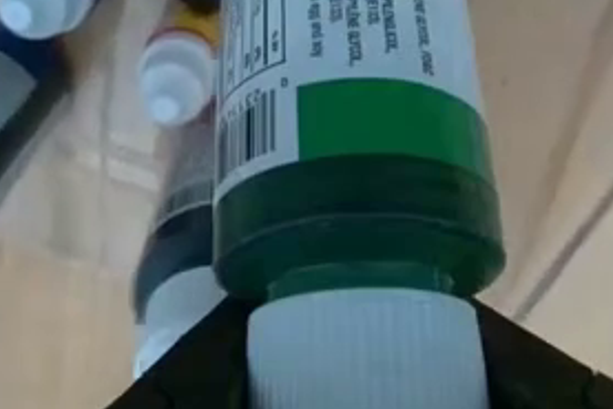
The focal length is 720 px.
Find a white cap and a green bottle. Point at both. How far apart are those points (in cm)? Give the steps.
White cap: pixel (364, 352), depth ≈ 7.3 cm
Green bottle: pixel (355, 197), depth ≈ 7.6 cm
Offset across the image ≈ 1.6 cm
Depth offset = 7.6 - 7.3 = 0.3 cm
Total distance = √(offset across the image² + depth offset²) = √(1.6² + 0.3²) = 1.6 cm
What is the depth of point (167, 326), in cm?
12.4
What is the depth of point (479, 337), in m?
0.08
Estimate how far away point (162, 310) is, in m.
0.13
